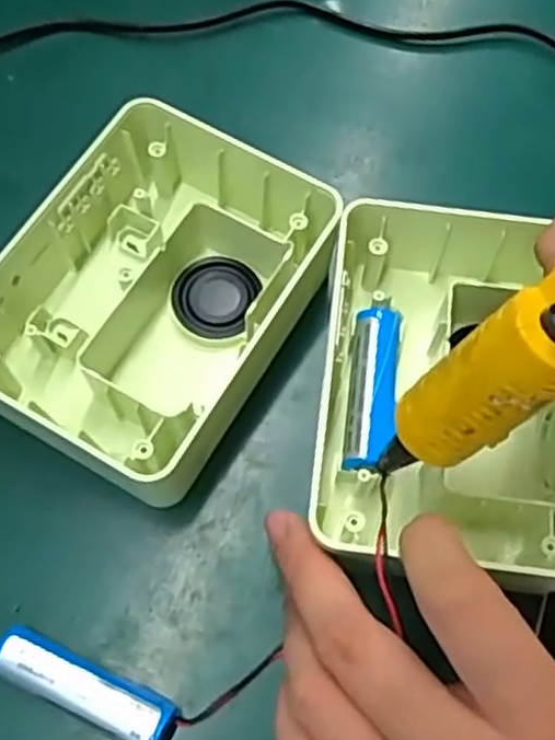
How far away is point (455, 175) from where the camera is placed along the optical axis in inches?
15.11

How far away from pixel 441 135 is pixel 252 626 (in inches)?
9.78

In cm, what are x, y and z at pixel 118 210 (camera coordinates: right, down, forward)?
(-7.0, -7.1, 35.7)

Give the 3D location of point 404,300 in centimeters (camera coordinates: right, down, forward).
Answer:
(5.7, -3.1, 36.1)

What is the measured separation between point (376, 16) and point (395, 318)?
0.187 metres

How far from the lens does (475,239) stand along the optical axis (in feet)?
1.180

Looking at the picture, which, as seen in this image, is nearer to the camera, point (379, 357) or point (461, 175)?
point (379, 357)

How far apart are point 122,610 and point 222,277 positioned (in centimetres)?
14.4

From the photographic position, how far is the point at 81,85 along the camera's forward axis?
1.300 feet

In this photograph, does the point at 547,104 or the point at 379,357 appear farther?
the point at 547,104

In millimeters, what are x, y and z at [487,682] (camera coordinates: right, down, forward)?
(60, 89, 228)

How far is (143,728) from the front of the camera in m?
0.275

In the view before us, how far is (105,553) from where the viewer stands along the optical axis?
31.6cm

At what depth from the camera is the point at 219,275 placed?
1.157 ft

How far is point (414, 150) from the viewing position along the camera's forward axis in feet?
1.289

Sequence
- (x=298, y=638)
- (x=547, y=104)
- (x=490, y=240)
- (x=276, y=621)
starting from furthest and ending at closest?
(x=547, y=104) → (x=490, y=240) → (x=276, y=621) → (x=298, y=638)

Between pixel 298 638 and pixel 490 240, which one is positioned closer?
pixel 298 638

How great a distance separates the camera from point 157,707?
28.1 cm

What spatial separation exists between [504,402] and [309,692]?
0.108m

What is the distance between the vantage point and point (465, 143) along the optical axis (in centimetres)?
39.3

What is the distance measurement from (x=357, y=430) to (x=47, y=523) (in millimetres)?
129

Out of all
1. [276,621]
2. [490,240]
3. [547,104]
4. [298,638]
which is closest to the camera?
[298,638]

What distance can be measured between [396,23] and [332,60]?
42 mm
